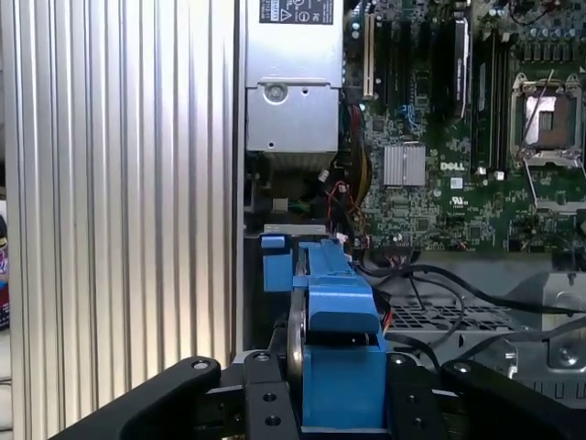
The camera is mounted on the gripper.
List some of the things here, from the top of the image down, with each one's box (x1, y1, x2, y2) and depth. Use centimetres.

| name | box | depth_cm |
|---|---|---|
| green motherboard | [352, 0, 586, 252] | 38.3 |
| black cable | [331, 197, 355, 243] | 34.6 |
| black cable | [410, 277, 466, 349] | 32.0 |
| black cable | [459, 317, 586, 359] | 28.2 |
| black cable | [385, 333, 440, 374] | 31.6 |

